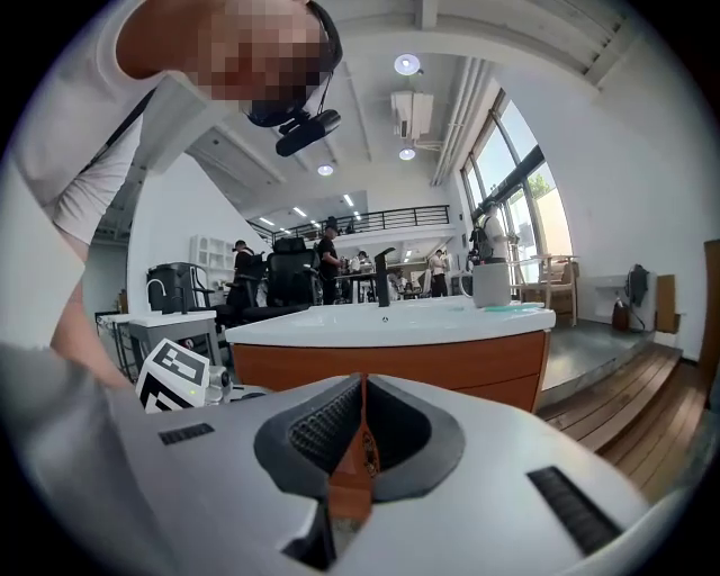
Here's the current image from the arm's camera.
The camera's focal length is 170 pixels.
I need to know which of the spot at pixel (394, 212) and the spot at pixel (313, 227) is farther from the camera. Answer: The spot at pixel (313, 227)
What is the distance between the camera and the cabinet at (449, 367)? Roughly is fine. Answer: 0.2 m
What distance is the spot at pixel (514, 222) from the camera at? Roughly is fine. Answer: 2.9 m
